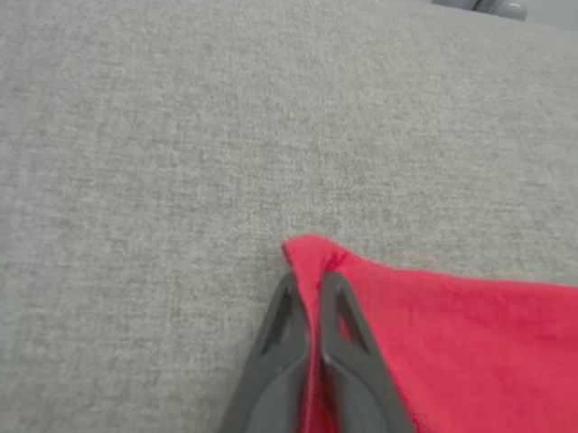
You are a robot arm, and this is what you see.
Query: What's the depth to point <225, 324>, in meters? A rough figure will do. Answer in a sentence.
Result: The camera is separated from point <225, 324> by 0.09 m.
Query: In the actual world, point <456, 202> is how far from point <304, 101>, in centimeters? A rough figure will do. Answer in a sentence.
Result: The estimated distance from point <304, 101> to point <456, 202> is 6 cm.
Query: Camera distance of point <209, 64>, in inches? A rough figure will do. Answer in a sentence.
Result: The distance from the camera to point <209, 64> is 6 in.
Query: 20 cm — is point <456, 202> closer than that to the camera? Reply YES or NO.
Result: YES.
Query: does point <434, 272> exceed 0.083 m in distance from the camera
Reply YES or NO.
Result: YES.
